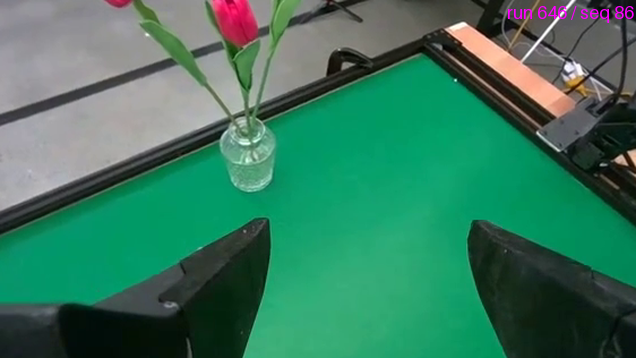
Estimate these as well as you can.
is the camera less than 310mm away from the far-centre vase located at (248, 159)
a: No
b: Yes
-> a
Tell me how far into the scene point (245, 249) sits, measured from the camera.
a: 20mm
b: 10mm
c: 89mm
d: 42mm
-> c
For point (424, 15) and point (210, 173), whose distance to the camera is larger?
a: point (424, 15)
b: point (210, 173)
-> a
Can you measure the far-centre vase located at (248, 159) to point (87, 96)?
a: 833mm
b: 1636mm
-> b
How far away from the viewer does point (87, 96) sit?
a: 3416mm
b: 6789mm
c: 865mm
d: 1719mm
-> d
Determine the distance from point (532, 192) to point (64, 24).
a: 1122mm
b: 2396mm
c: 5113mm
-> b
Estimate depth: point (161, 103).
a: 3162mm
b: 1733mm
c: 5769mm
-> b
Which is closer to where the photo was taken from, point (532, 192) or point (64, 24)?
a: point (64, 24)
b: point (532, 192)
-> b
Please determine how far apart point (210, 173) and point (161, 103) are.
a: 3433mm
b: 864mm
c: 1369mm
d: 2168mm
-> c
